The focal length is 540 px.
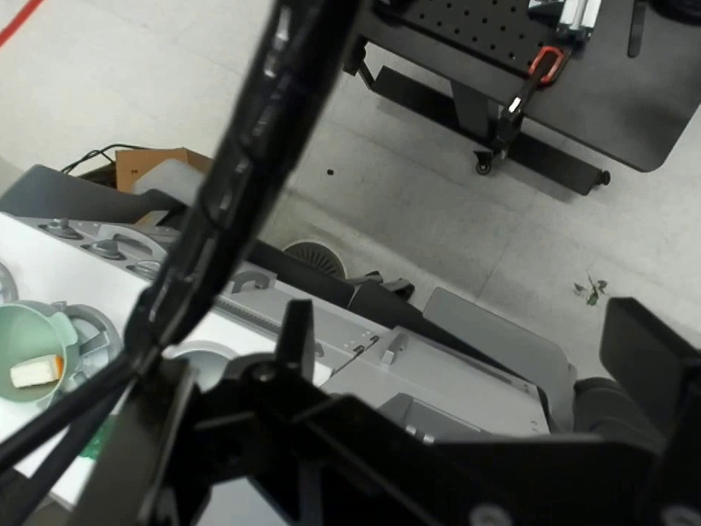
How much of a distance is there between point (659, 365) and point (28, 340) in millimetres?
683

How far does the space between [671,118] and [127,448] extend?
2.315ft

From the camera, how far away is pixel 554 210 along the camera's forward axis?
4.502 ft

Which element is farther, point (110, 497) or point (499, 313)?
point (499, 313)

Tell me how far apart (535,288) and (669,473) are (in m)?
1.390

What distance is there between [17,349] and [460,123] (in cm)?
104.1

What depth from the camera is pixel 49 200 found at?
82.2 centimetres

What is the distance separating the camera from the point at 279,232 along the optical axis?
1575 mm

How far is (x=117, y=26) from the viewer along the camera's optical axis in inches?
64.56

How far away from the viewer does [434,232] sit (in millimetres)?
1457

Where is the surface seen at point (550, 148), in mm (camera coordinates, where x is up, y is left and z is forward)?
(282, -494, 1307)

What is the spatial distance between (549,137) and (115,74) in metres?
1.280

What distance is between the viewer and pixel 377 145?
1.498 meters

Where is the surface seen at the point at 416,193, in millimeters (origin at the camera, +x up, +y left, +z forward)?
(192, -182, 1469)

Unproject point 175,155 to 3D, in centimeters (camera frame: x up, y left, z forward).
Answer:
(25.3, 41.3, 127.8)

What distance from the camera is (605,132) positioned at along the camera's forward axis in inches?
25.29

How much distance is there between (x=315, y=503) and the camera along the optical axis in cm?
9.9

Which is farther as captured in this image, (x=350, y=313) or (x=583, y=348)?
(x=583, y=348)

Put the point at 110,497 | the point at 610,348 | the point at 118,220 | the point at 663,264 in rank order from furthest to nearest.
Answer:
the point at 663,264, the point at 118,220, the point at 610,348, the point at 110,497

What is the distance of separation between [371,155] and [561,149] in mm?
504

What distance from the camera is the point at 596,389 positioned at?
42.73 inches

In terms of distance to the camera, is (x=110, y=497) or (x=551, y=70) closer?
(x=110, y=497)

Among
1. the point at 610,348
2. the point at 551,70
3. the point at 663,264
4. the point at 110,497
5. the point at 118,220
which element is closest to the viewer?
the point at 110,497
